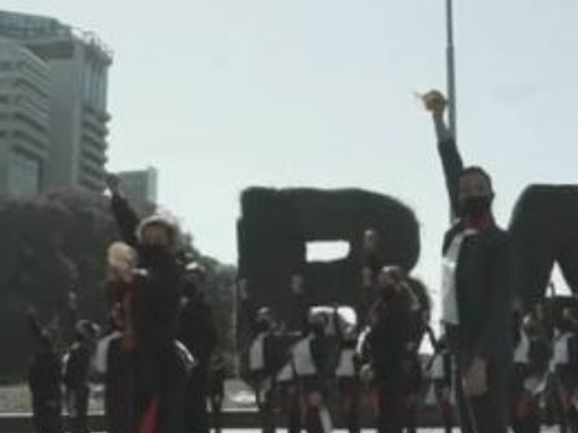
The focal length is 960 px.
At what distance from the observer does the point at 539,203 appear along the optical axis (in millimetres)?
29600

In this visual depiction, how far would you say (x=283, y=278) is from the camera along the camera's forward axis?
32.6m

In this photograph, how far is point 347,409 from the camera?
13924 millimetres

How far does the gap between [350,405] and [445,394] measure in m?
2.60

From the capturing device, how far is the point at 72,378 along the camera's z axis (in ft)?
41.5

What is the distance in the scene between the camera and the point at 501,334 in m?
4.83

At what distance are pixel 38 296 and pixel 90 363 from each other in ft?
159

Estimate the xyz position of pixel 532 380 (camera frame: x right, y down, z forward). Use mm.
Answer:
(2669, 1796, 10114)

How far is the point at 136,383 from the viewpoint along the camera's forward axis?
5.69 m

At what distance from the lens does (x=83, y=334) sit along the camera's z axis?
42.3 feet

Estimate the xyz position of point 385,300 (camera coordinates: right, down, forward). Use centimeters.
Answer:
(89, 76, 853)

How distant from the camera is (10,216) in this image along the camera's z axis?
204ft

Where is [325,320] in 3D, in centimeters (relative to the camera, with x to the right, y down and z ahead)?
(50, 135, 1230)

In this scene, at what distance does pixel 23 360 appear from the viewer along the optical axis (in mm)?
59270

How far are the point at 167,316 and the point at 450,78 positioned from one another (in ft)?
61.3
